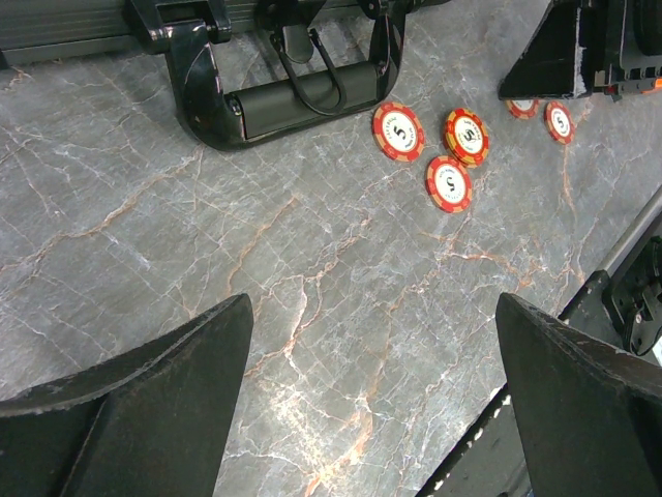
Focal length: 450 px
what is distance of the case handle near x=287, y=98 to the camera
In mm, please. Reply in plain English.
Approximately 224 mm.

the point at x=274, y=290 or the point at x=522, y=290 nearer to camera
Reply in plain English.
Pretty sure it's the point at x=274, y=290.

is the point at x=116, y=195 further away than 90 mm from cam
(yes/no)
yes

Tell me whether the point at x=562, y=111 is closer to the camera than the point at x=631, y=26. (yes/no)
no

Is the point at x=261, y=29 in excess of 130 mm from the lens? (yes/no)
yes

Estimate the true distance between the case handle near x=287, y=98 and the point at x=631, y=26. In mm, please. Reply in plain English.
I'd say 209 mm.

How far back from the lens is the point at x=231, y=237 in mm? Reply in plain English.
It's 222 mm away.

